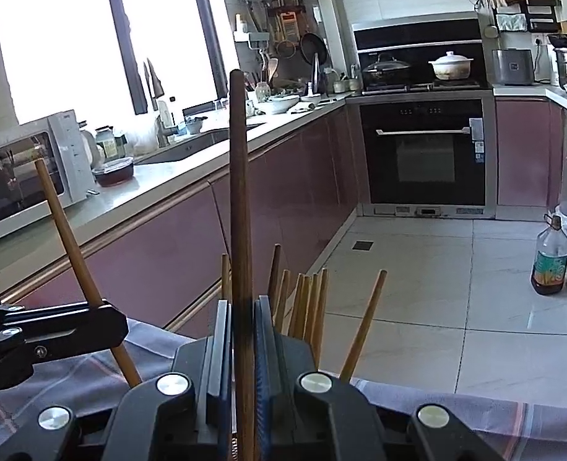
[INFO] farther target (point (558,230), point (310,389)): point (558,230)
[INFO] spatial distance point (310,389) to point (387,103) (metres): 2.24
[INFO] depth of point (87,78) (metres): 1.39
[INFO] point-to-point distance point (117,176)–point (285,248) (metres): 0.77
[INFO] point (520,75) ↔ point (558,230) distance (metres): 0.97
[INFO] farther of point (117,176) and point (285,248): point (285,248)
